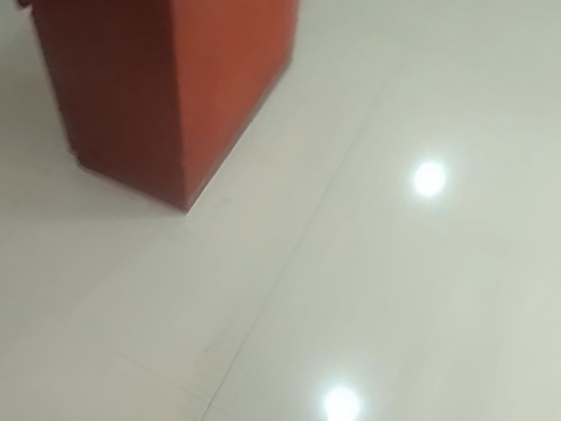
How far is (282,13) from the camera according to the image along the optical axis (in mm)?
1807

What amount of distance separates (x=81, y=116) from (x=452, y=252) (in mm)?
1248

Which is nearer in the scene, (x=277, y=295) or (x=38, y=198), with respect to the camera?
(x=277, y=295)

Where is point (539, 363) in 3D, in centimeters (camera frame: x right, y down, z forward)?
(70.6, 41.3, 160.5)

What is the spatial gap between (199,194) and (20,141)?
785mm

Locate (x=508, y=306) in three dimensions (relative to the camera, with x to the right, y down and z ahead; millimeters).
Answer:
(675, 280, 1732)

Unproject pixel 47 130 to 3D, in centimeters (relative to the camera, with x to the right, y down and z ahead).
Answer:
(-88.0, -30.5, 209.7)

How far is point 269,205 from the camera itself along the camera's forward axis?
6.161 ft

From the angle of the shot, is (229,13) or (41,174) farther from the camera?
(41,174)

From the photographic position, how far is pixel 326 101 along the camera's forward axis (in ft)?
7.204

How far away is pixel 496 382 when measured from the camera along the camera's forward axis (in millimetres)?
1586

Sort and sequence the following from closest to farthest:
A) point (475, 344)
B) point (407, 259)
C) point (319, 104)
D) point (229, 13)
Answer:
point (229, 13)
point (475, 344)
point (407, 259)
point (319, 104)

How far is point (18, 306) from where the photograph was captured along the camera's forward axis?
171.0 cm

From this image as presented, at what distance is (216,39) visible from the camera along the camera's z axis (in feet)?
4.828

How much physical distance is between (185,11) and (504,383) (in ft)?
4.191

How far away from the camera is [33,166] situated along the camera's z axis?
2.025m

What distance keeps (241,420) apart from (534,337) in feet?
2.820

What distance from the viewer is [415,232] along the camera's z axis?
189.1 centimetres

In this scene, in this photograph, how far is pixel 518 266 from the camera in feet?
5.965

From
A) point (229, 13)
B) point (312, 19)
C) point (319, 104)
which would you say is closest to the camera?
point (229, 13)

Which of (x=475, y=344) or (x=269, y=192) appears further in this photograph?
(x=269, y=192)

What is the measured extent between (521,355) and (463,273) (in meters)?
0.294

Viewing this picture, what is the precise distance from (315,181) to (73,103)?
830mm
